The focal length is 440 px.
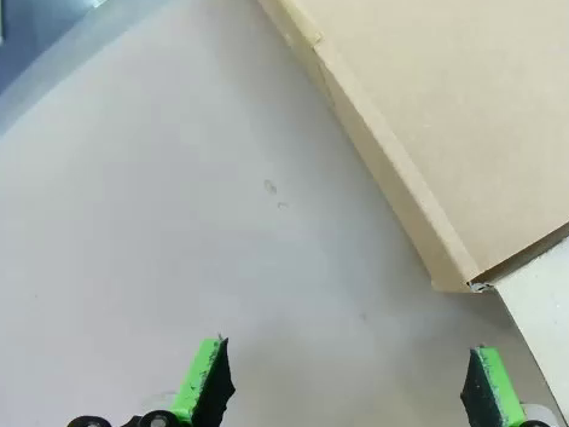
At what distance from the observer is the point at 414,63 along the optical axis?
0.145m

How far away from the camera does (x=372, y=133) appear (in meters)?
0.145

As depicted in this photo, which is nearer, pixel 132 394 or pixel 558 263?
pixel 558 263

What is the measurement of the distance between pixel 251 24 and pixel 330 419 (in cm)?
25.7

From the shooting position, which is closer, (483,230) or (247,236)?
(483,230)

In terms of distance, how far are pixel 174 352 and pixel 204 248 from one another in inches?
2.65

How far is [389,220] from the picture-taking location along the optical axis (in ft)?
0.791

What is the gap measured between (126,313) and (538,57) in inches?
10.48

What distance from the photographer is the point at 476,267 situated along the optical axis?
127mm

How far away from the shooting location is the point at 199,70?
0.287 metres

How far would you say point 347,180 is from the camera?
251 mm

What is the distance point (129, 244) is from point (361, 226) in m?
0.149

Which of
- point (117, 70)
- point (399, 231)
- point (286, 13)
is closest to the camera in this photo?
point (286, 13)

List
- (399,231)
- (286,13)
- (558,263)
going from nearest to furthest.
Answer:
(558,263) < (286,13) < (399,231)

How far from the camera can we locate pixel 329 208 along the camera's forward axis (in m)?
0.250

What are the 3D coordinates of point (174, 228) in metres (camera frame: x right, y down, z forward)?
(-0.069, 0.009, 0.270)

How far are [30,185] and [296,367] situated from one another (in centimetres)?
24.4

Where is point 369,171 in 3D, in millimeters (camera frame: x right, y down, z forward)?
(48, -25, 248)

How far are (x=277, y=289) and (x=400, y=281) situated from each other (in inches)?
2.76

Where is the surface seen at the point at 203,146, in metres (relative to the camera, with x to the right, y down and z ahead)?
(-0.052, -0.043, 0.276)

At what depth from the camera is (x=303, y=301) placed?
24.4cm

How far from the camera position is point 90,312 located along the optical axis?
0.902 feet

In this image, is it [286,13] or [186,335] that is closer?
[286,13]
